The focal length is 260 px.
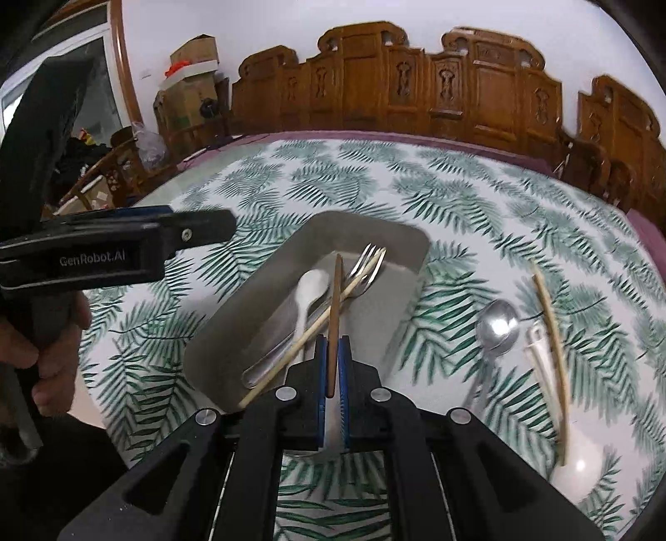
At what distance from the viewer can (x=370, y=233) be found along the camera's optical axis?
10.07 inches

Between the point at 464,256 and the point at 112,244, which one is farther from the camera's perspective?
the point at 464,256

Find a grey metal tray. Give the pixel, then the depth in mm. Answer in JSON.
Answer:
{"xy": [375, 227], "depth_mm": 249}

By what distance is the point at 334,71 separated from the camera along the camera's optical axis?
43.02 inches

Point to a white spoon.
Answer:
[579, 462]

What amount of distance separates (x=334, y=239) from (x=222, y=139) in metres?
1.830

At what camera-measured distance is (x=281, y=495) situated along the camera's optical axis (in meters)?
0.126

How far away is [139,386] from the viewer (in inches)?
7.46

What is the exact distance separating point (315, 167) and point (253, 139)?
1.188m

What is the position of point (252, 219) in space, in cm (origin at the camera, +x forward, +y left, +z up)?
(38.4, 12.5, 9.8)

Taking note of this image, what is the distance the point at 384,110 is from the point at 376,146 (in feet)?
2.422

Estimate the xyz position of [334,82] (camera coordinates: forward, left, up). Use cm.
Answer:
(113.0, -1.9, 111.9)

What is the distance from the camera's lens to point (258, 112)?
146.9 centimetres

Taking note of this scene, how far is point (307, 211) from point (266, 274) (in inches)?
7.41

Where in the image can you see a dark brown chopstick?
[335, 291]

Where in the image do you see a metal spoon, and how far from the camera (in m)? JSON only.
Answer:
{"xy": [498, 325], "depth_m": 0.180}

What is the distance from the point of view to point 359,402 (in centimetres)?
7.9

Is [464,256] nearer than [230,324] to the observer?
No

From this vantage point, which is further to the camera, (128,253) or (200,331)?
(200,331)

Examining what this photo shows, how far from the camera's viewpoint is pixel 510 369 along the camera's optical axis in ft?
0.544

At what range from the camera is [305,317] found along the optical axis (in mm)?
219
